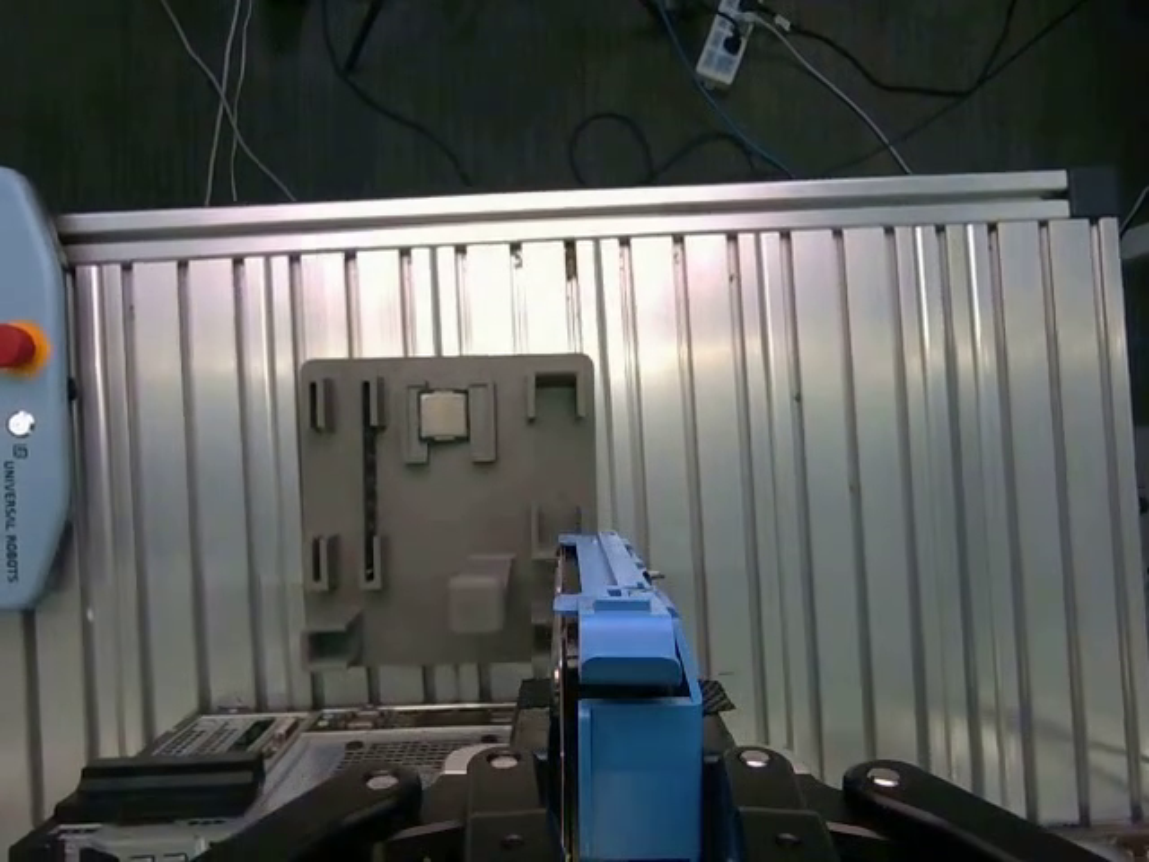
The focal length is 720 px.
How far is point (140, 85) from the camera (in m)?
1.343
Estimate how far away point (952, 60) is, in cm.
141.0
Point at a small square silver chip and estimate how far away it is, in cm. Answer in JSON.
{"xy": [444, 413], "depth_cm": 49.7}
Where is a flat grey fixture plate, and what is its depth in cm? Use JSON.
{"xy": [449, 505], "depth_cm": 50.3}
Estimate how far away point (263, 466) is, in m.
0.510
